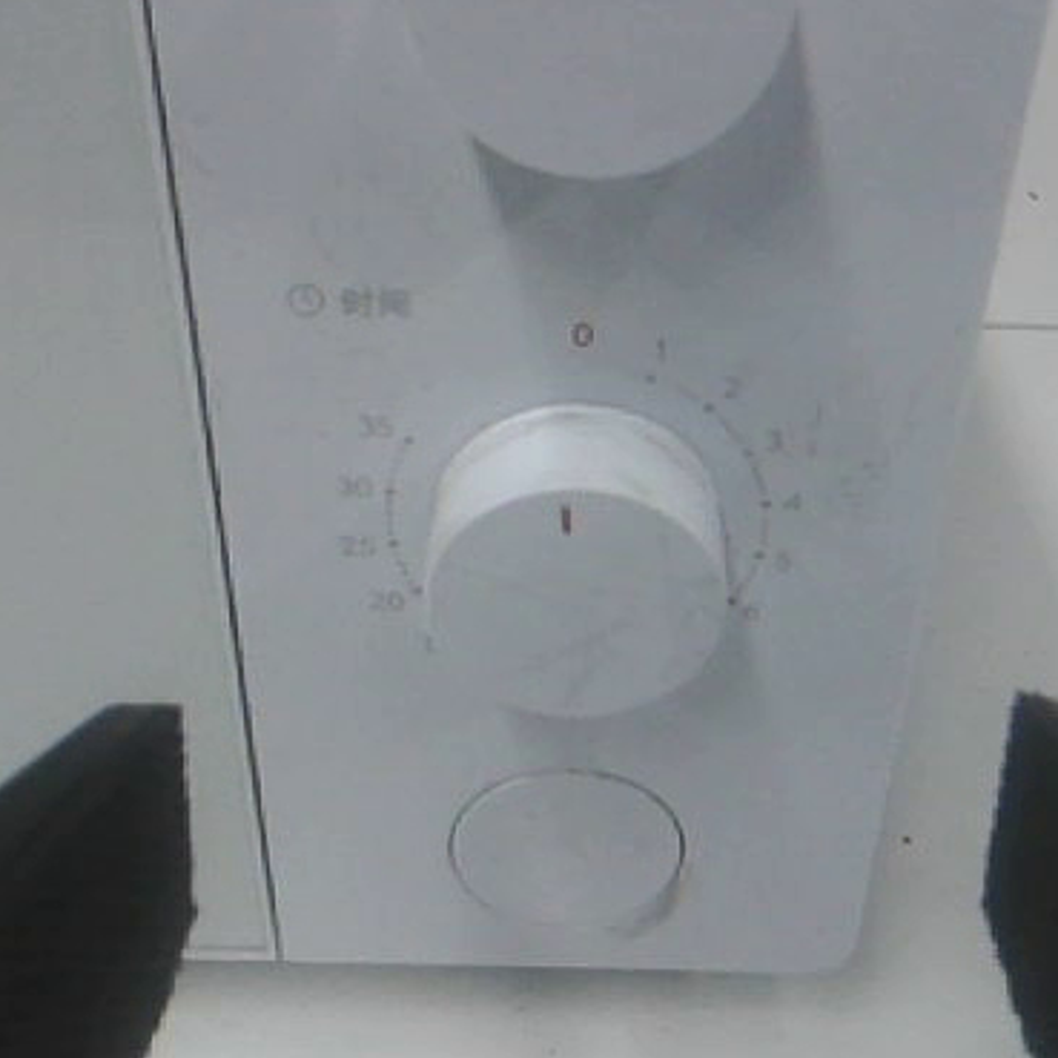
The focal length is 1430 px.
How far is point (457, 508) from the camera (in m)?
0.175
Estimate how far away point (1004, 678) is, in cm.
33.3
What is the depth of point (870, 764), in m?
0.215
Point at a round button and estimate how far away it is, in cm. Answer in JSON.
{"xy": [563, 847], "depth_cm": 22.4}
